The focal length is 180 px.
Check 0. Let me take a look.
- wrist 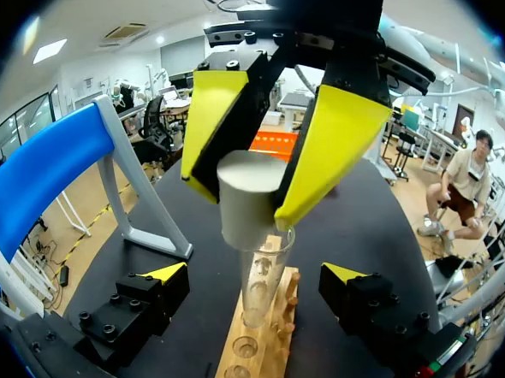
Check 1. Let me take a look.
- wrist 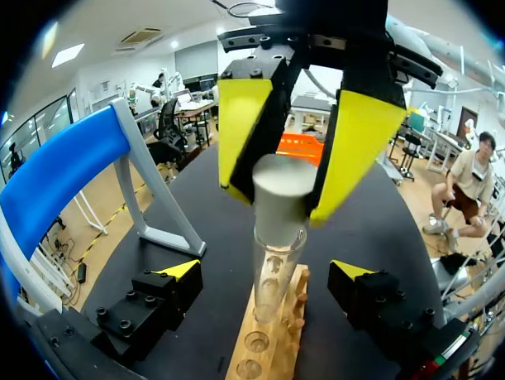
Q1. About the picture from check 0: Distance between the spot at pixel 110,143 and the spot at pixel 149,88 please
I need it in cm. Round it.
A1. Around 311 cm, point to point.

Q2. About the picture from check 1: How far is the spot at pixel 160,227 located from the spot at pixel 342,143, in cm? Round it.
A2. roughly 38 cm

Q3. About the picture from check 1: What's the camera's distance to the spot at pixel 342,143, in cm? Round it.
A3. 7 cm or so.

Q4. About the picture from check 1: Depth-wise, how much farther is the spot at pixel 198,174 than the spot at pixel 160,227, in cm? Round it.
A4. That's about 16 cm.

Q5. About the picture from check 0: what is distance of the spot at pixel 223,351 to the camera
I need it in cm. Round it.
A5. The spot at pixel 223,351 sits about 15 cm away.

